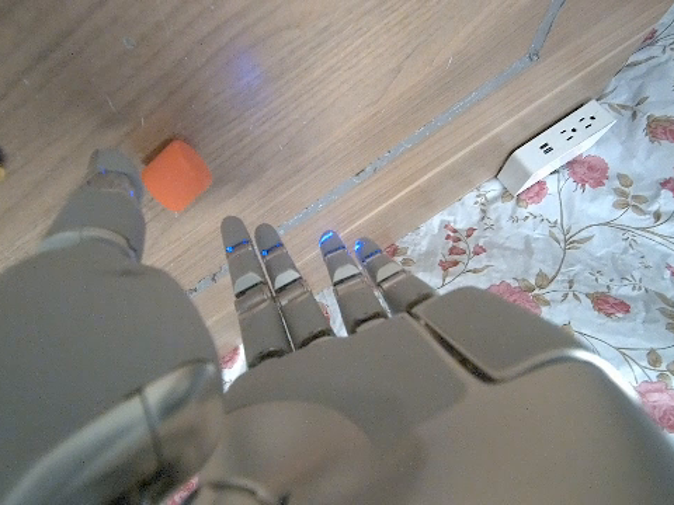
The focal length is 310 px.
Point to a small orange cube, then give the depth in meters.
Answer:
[174, 174], 0.154 meters

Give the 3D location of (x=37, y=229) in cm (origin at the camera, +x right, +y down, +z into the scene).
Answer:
(-16.1, -1.1, 15.6)

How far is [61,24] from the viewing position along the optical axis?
4.09 inches

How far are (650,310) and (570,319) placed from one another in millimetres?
93

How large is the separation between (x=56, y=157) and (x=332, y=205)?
8.68 inches

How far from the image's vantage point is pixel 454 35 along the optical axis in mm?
222

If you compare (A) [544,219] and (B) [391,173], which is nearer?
(B) [391,173]

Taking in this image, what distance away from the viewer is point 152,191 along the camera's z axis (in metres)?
0.154

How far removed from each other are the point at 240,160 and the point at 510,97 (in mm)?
295

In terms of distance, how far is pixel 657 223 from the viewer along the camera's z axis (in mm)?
490

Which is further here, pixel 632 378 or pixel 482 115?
pixel 632 378

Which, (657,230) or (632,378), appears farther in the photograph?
(657,230)

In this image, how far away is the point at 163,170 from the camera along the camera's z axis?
15.3 cm

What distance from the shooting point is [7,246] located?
154 millimetres

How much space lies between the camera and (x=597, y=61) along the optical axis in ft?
1.289

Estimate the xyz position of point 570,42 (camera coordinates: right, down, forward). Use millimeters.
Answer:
(218, -181, 320)

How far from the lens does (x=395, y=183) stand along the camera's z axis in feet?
1.178

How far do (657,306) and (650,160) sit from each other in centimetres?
20.7
